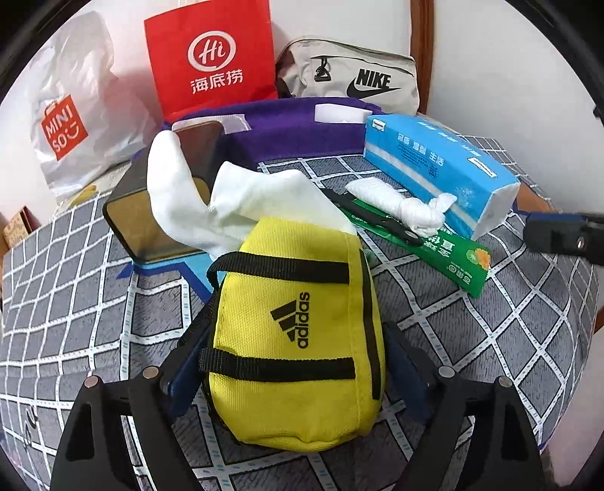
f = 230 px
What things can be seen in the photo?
A yellow pouch, white cloths, a blue box, a green packet, a dark box-like object, a purple cloth, a red bag, a white plastic bag and a pale Nike bag, on a checked cloth.
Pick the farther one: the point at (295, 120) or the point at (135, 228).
The point at (295, 120) is more distant.
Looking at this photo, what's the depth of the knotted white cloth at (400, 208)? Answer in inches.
Roughly 6.0 inches.
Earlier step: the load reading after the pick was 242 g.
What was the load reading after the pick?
242 g
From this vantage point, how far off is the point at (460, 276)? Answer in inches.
Maybe 5.0 inches.
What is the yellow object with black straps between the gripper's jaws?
It is a small yellow Adidas bag or pouch.
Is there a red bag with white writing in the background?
Yes, there is.
